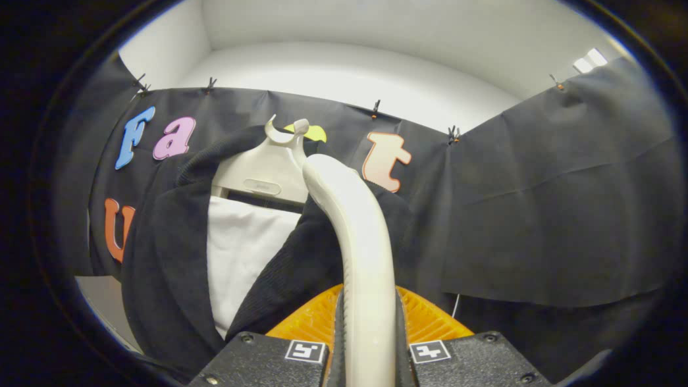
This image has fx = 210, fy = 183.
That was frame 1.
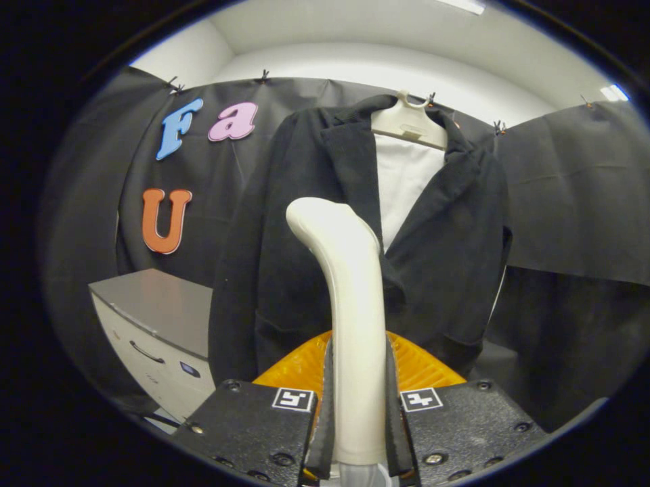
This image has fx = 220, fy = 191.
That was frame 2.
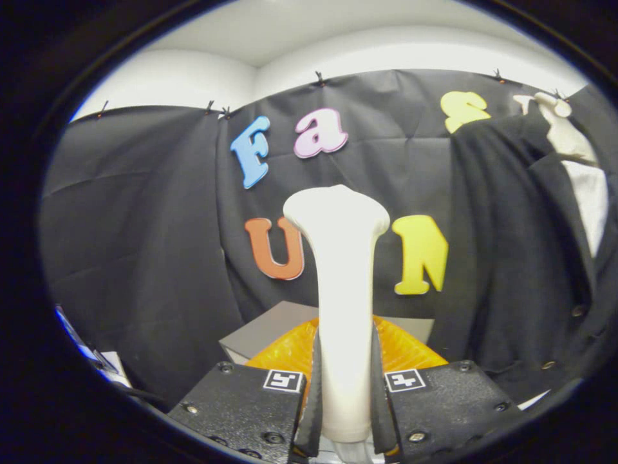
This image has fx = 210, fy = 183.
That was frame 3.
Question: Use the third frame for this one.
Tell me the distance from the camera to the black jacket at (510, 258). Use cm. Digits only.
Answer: 14.6

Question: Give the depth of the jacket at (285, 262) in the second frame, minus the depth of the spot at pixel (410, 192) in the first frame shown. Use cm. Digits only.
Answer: -59.3

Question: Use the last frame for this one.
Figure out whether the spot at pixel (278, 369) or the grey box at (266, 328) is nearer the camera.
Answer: spot at pixel (278, 369)

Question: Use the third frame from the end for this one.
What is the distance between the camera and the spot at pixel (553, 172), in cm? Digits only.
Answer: 33.6

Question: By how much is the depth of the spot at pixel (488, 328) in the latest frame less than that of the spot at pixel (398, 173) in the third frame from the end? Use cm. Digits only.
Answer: 69.6

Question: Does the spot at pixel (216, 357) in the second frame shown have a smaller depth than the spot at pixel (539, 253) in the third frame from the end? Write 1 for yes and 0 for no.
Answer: 1

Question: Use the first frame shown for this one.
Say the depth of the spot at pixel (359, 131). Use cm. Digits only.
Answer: 86.4

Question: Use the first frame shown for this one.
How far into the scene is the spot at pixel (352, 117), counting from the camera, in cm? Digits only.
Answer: 86.2

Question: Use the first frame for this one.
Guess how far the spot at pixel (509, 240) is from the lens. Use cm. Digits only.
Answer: 44.9

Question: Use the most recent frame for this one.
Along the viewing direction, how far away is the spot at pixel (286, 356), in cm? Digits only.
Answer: 8.5

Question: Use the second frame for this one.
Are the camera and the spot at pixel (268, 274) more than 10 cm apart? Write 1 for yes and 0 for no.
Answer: 1

